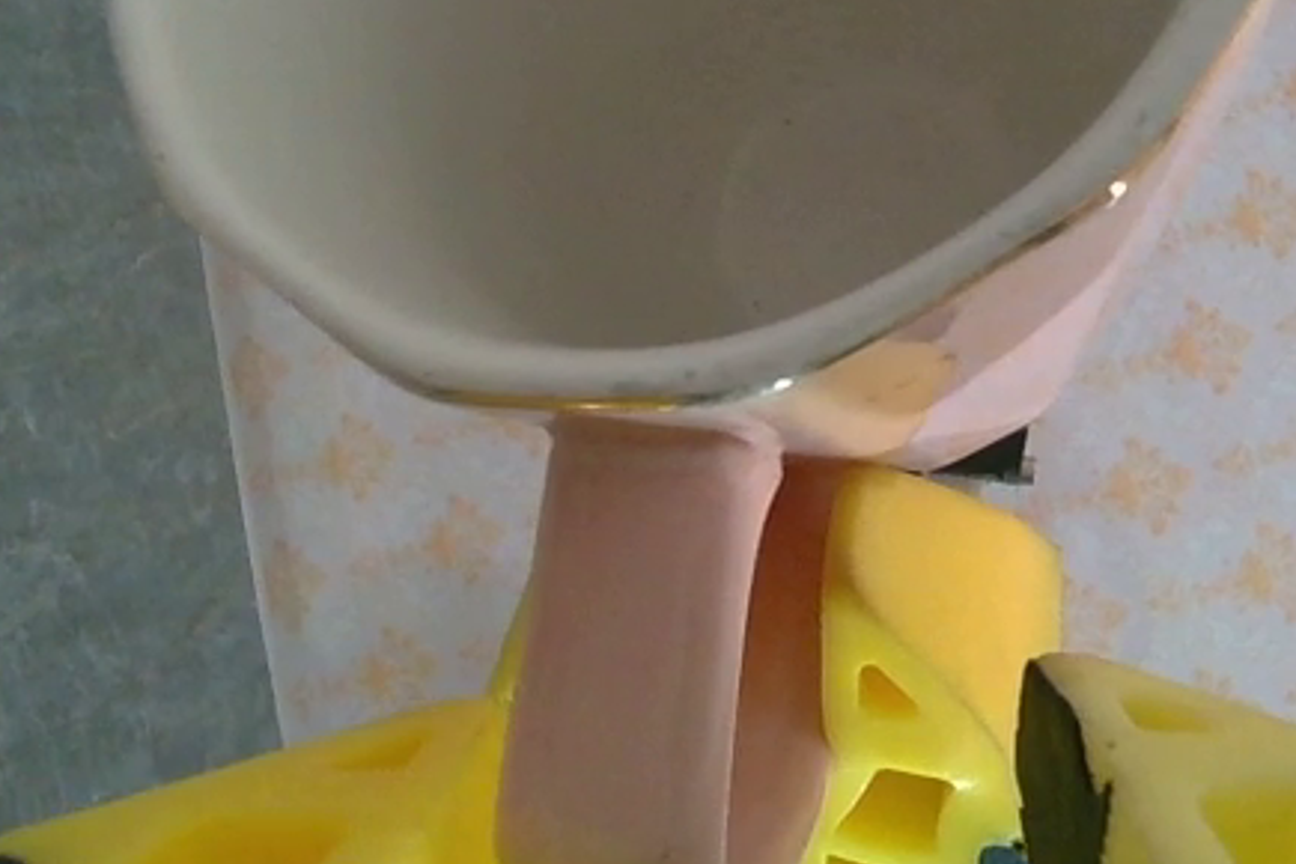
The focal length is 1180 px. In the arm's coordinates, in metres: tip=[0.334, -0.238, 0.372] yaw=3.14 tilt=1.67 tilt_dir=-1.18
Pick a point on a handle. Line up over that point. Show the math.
Handle: at (648, 671)
Where the gripper would land: left of the picture
Gap right in the picture ≈ -0.012 m (measured parallel to the ground, though from here the point appears right of the landing spot)
Gap up in the picture ≈ -0.015 m
Picture right, in the arm's axes = (cos(yaw), sin(yaw)) = (cos(3.14), sin(3.14)) = (-1.000, 0.002)
Picture up, in the arm's axes = (-sin(yaw), cos(yaw)) = (-0.002, -1.000)
Move = gap right × picture right + gap up × picture up = -0.012 × (-1.000, 0.002) + (-0.015) × (-0.002, -1.000) = (0.012, 0.015) m
New position = tip + move = (0.334, -0.238) + (0.012, 0.015) = (0.346, -0.223) m
Distance to move = √(0.012² + 0.015²) = 0.019 m
Already lined up (within 0.02 m)? 0.019 < 0.02, so yes
